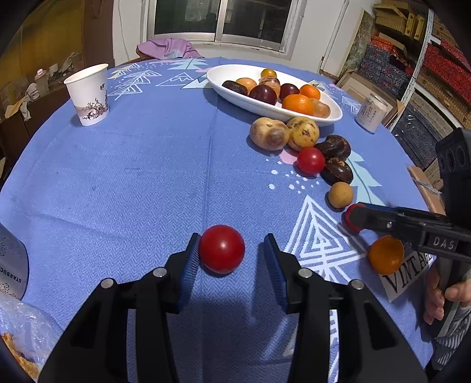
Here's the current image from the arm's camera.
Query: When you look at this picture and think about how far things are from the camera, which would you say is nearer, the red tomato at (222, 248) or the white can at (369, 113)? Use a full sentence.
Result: Of the red tomato at (222, 248) and the white can at (369, 113), the camera is closer to the red tomato.
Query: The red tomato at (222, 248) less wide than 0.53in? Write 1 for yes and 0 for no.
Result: 0
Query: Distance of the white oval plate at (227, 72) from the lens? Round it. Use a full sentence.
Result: The estimated depth of the white oval plate at (227, 72) from the camera is 12in.
